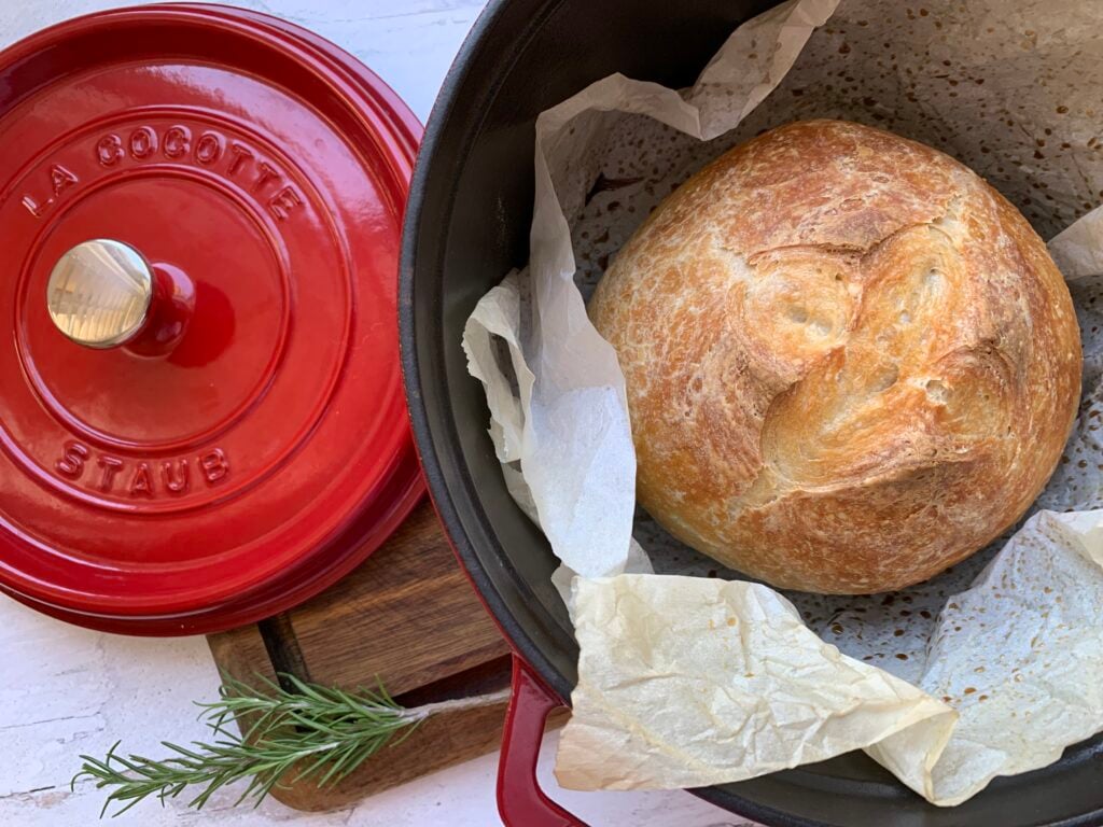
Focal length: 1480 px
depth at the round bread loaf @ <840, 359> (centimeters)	52
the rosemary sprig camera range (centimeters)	62
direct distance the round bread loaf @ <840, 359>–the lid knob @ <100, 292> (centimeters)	30
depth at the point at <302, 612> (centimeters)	63
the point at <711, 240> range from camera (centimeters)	54
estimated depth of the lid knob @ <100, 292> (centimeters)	61
